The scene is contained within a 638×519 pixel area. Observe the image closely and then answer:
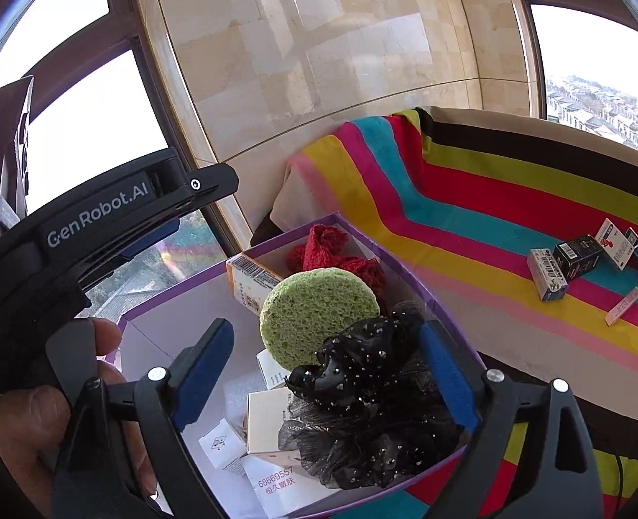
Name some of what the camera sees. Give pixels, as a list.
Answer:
- round green sponge (315, 314)
- purple-rimmed cardboard box (408, 270)
- barcoded carton (250, 277)
- black sparkly mesh scrunchie (364, 410)

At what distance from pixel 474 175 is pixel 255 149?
1.178 ft

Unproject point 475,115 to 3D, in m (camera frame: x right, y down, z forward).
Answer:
(0.265, -0.248, 0.327)

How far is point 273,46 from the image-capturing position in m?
0.21

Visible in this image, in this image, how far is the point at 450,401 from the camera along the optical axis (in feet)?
0.25

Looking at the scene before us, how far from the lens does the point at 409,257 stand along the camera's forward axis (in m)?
0.36

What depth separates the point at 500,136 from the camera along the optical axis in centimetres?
30.7

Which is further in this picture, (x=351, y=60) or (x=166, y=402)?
(x=351, y=60)

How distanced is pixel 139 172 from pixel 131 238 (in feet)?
0.11

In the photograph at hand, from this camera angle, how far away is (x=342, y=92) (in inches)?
11.07

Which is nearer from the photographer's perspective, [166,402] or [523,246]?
[166,402]

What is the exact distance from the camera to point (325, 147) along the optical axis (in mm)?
300

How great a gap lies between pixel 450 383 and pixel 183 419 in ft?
0.31

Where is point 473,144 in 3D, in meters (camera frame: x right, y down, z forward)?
(0.265, -0.200, 0.349)

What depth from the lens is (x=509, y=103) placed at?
420 millimetres

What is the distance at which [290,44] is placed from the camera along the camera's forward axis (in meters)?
0.22

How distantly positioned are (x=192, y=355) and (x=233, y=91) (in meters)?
0.26

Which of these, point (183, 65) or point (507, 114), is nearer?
point (183, 65)
